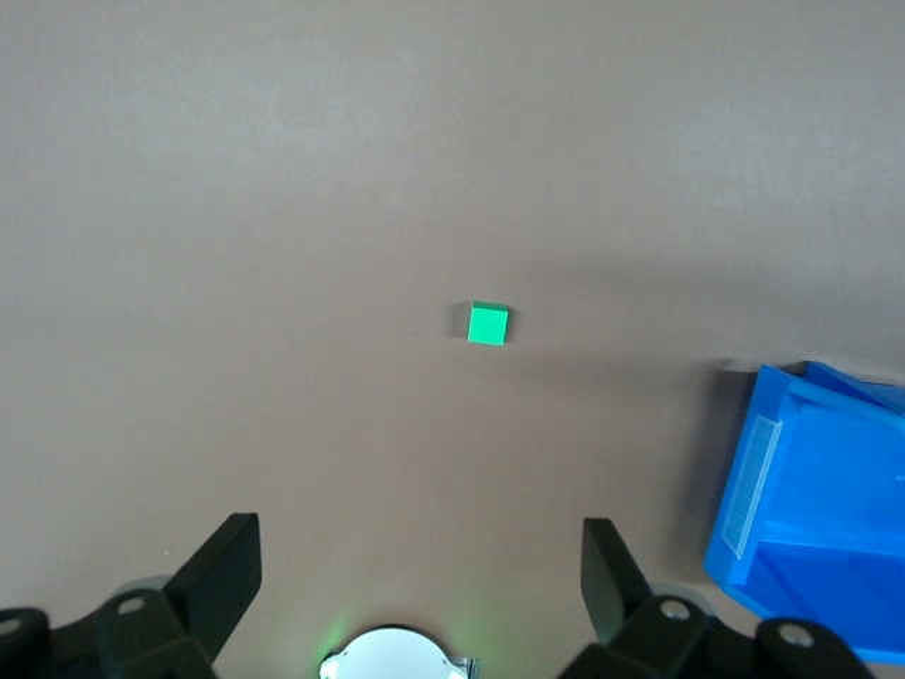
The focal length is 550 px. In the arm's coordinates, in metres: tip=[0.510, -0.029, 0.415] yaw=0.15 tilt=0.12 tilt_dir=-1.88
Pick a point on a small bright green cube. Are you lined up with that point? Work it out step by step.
Small bright green cube: at (488, 317)
Where the gripper would land: (467, 330)
Gap right in the picture: about 0.021 m
Gap up in the picture: about 0.015 m
Picture right, in the arm's axes = (cos(yaw), sin(yaw)) = (cos(0.15), sin(0.15)) = (0.989, 0.149)
Picture up, in the arm's axes = (-sin(yaw), cos(yaw)) = (-0.149, 0.989)
Move = gap right * picture right + gap up * picture up = 0.021 * (0.989, 0.149) + 0.015 * (-0.149, 0.989) = (0.019, 0.018) m
Target = tip + move = (0.510, -0.029) + (0.019, 0.018) = (0.529, -0.011) m
Length of the move = sqrt(0.019^2 + 0.018^2) = 0.026 m
Lined up (within 0.02 m)? 0.026 >= 0.02, so no
